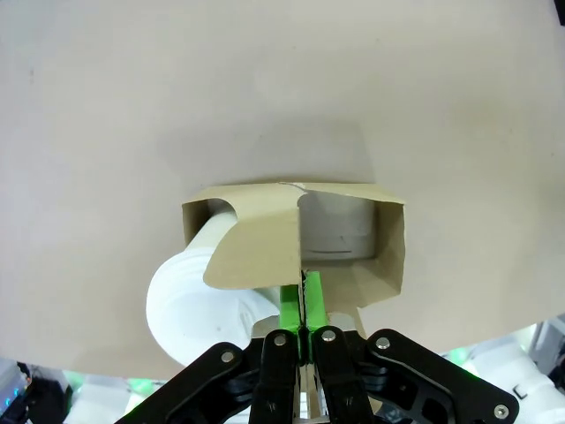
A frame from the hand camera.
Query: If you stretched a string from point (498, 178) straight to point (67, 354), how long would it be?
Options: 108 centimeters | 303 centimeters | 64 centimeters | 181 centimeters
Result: 64 centimeters
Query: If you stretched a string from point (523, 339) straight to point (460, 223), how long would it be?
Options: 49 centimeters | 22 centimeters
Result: 49 centimeters
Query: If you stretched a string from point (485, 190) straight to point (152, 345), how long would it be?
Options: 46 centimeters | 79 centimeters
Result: 46 centimeters
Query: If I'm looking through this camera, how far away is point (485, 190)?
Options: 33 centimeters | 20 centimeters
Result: 33 centimeters
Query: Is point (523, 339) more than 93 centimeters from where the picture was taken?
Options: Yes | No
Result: No
